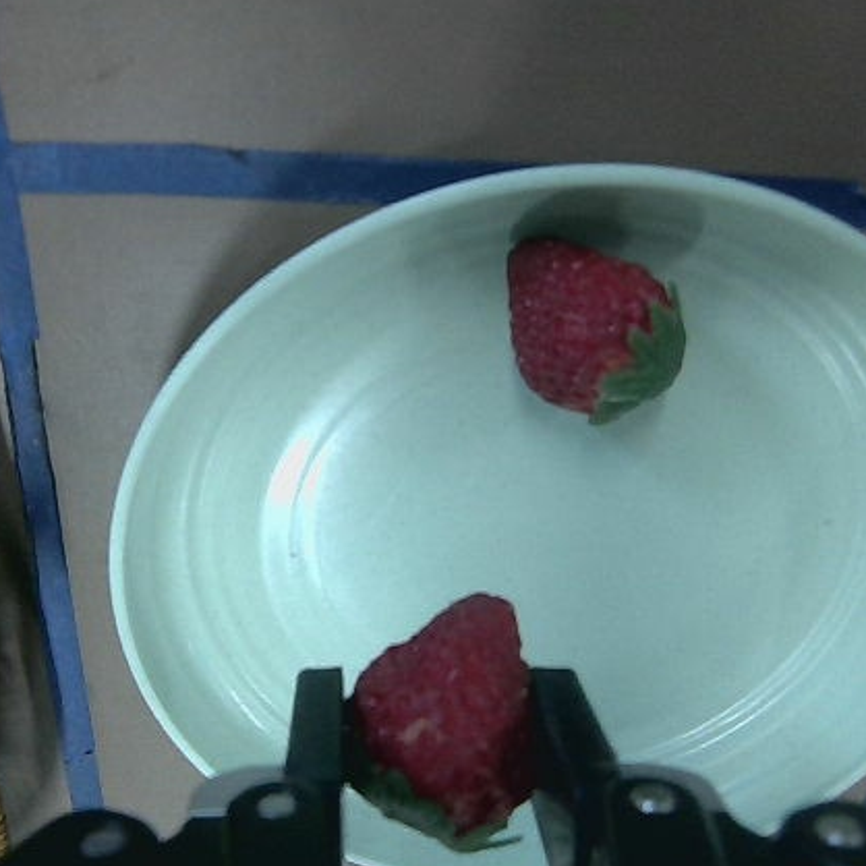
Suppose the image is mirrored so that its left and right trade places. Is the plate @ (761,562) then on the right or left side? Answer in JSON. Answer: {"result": "left"}
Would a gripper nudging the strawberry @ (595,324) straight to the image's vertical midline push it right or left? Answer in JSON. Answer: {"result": "left"}
